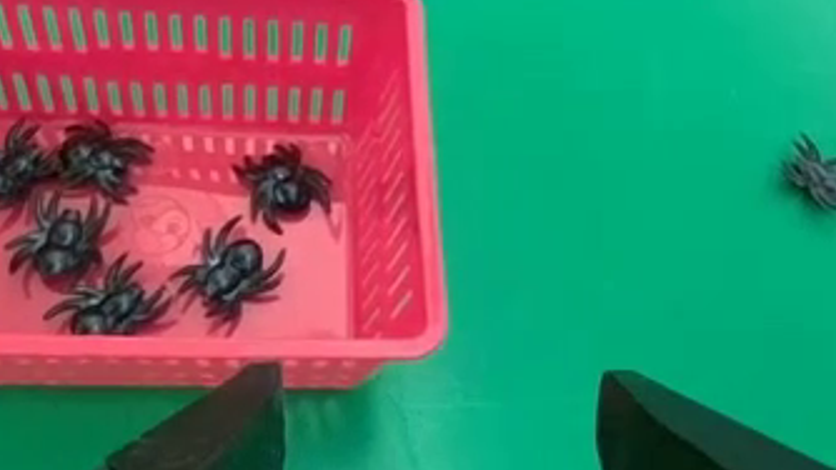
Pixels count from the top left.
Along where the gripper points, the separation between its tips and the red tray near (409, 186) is 4.1 inches.
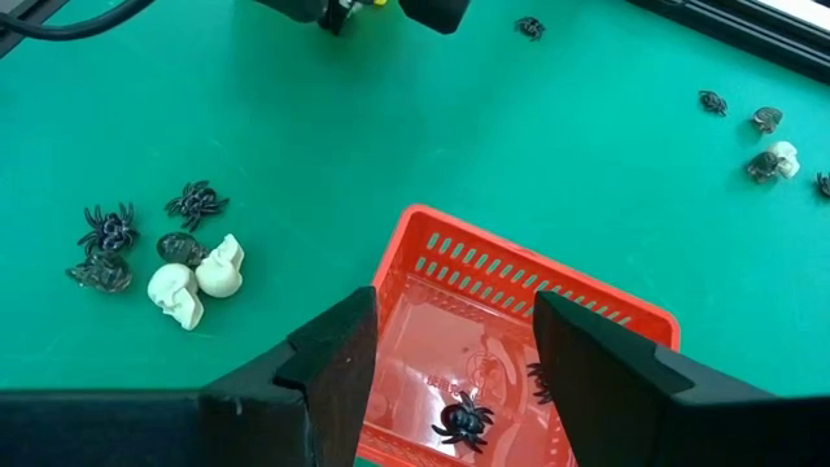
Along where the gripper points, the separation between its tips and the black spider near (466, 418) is 3.1 inches.
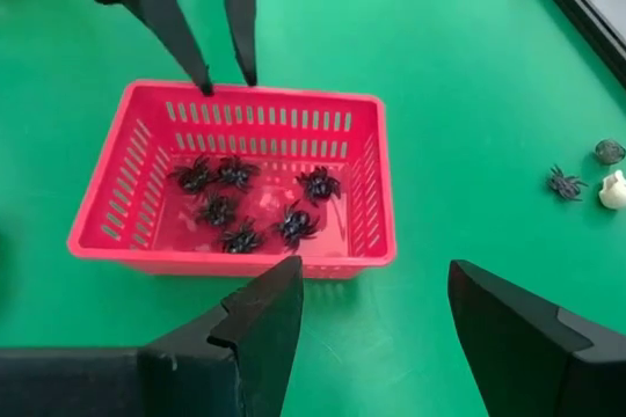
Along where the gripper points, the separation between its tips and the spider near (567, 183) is 7.4 inches.
